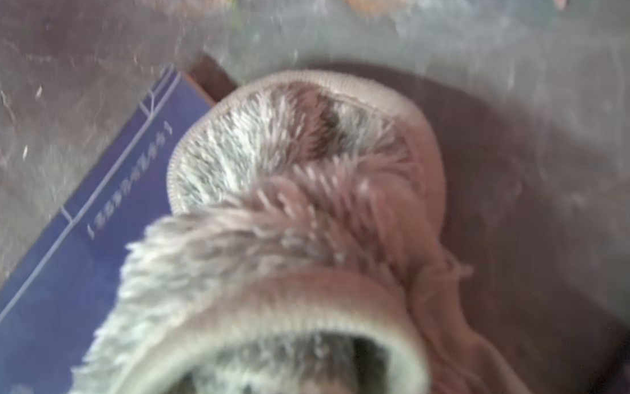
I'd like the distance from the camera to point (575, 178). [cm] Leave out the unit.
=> 10.0
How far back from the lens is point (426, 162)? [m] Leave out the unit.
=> 0.097
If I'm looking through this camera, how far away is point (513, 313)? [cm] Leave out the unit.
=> 10.0
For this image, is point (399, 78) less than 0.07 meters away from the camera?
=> nope
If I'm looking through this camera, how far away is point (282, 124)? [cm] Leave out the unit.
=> 10.6
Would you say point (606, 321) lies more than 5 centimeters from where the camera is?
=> yep
